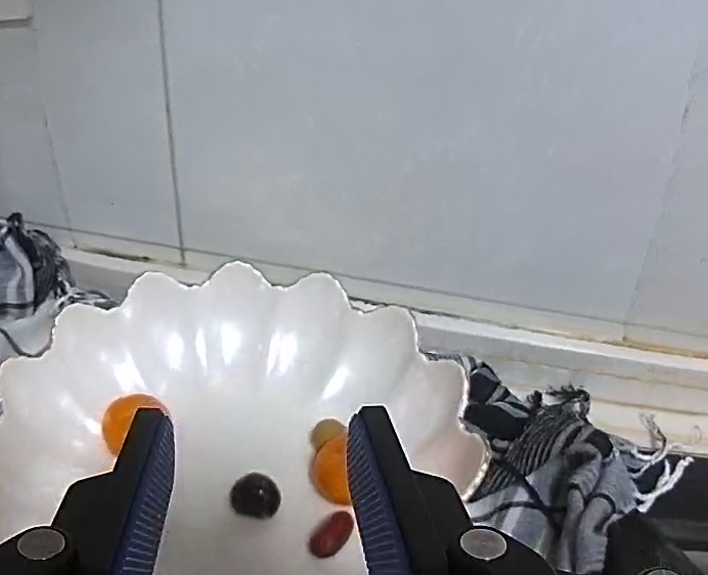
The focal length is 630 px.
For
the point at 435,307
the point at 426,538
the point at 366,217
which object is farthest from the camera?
the point at 435,307

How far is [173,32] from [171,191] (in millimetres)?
123

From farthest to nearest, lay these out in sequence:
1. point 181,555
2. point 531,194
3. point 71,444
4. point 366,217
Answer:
point 366,217 > point 531,194 > point 71,444 > point 181,555

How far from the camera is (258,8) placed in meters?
0.355

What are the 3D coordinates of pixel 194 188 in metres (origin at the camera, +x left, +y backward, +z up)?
(0.114, -0.441, 0.071)

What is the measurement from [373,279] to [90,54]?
0.850ft

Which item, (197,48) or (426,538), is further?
(197,48)

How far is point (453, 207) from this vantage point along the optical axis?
40.8 centimetres

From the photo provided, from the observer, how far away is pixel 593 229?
1.296 ft

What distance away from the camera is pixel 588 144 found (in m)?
0.363

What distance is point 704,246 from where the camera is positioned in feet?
1.257

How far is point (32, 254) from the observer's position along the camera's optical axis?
46.4cm

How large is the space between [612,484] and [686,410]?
5.63 inches

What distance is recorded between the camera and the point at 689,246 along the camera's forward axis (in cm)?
38.6

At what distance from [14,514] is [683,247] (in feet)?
1.439

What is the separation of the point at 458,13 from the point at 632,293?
22.4 centimetres

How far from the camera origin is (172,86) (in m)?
0.396

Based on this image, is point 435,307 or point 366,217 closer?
point 366,217

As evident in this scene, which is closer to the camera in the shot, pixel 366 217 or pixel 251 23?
pixel 251 23

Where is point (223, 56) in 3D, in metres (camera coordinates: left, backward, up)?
(0.081, -0.378, 0.147)

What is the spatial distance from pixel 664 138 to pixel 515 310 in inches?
6.38

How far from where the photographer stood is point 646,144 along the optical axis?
0.354m

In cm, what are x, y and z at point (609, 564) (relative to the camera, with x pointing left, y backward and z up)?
(-13.6, -28.7, -14.3)
